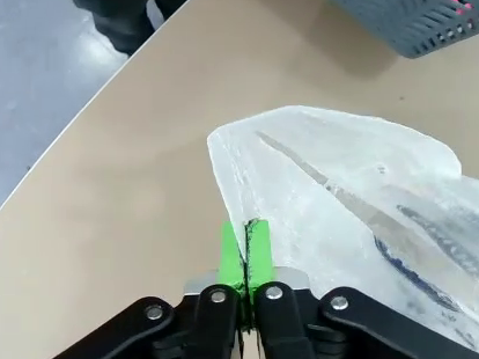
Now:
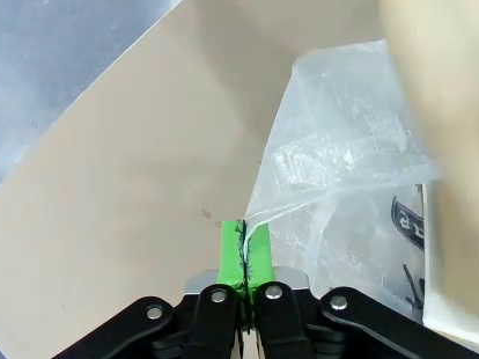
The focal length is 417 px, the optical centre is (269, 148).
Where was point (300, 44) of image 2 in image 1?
[146, 229]
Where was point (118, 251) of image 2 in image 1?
out of view
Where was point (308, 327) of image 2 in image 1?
on the gripper
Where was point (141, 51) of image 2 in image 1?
out of view
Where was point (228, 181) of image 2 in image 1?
out of view
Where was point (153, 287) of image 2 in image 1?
out of view
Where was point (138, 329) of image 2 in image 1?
on the gripper
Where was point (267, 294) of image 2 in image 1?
on the gripper
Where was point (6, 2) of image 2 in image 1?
out of view
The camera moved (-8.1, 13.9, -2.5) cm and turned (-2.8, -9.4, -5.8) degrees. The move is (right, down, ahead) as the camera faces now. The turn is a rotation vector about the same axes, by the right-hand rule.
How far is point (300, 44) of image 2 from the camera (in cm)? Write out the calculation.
Same point in image 1: (146, 229)
Lens distortion: too large to triangulate
Estimated depth ≈ 37.5 cm
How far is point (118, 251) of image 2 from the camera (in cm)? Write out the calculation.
Same point in image 1: out of view, so can't triangulate
Estimated depth ≈ 38.0 cm
